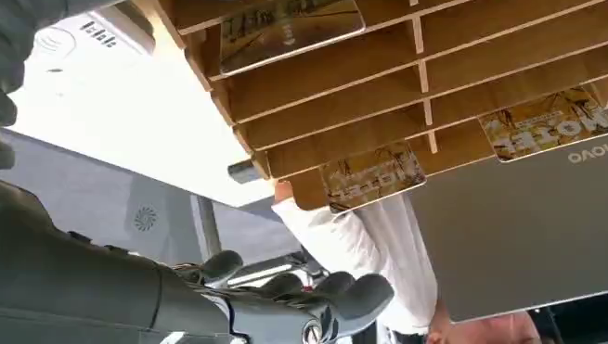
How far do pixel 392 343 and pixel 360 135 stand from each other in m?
1.901

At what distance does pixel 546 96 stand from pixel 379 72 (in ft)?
0.319

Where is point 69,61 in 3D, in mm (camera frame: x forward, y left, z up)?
(240, 144, 68)

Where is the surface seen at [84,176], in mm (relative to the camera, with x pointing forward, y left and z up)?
(2141, 1205, -25)

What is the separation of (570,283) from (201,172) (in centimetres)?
41.3

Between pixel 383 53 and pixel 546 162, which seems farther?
pixel 546 162

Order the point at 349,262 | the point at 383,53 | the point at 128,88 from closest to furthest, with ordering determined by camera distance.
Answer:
the point at 383,53 < the point at 128,88 < the point at 349,262

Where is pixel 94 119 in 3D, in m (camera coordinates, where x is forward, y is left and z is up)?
(0.345, 0.184, 0.047)

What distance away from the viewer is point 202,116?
39.2 centimetres

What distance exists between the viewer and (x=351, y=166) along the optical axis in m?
0.236

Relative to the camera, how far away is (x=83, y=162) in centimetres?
200.1

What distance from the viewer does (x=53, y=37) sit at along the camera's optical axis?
0.217 m

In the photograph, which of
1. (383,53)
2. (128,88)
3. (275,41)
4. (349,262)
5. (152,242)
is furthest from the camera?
(152,242)

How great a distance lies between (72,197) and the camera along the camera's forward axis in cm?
239.9

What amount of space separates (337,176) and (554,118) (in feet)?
0.380

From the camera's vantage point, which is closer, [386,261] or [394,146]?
[394,146]

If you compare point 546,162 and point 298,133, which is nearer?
point 298,133

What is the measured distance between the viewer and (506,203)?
0.374 meters

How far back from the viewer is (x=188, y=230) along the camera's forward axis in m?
1.520

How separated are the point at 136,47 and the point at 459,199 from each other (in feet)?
1.012

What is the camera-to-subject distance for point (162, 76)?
31.6 centimetres

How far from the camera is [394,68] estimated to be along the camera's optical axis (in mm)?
196

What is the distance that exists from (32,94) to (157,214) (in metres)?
1.245
